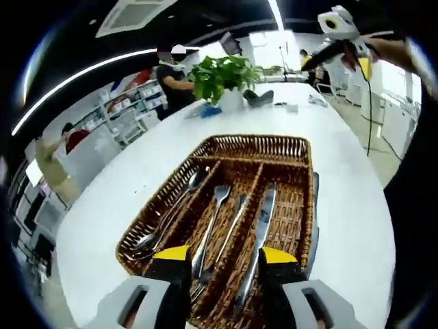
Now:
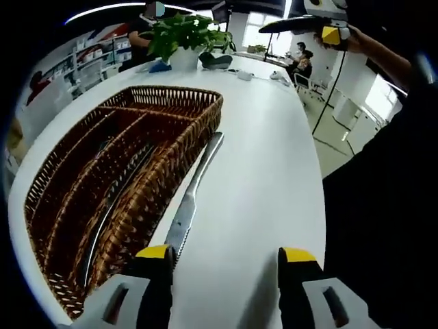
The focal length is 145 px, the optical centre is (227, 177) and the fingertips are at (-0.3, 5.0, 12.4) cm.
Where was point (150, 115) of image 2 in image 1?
[267, 164]
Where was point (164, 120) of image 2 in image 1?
[280, 168]
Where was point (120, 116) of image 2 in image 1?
[228, 165]
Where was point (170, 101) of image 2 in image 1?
[261, 147]
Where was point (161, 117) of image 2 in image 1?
[278, 166]
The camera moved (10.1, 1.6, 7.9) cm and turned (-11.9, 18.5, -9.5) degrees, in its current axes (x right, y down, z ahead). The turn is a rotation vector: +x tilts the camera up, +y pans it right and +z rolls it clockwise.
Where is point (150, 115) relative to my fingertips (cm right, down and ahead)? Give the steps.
In image 1: (267, 164)
Lens distortion: too large to triangulate
Depth by eye ≈ 16.4 cm
Right of the camera ≈ -10.4 cm
Down from the camera ≈ -8.5 cm
Offset = (right, down, depth) - fingertips = (-10.4, -8.5, 16.4) - (-0.3, 5.0, 12.4) = (-10.1, -13.5, 4.0) cm
Is that point where the fingertips would close? no
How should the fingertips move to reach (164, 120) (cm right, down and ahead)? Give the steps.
In image 1: (280, 168)
Lens distortion: too large to triangulate
Depth by eye ≈ 16.6 cm
Right of the camera ≈ -8.2 cm
Down from the camera ≈ -7.5 cm
Offset = (right, down, depth) - fingertips = (-8.2, -7.5, 16.6) - (-0.3, 5.0, 12.4) = (-7.9, -12.5, 4.2) cm
Is that point where the fingertips would close? no
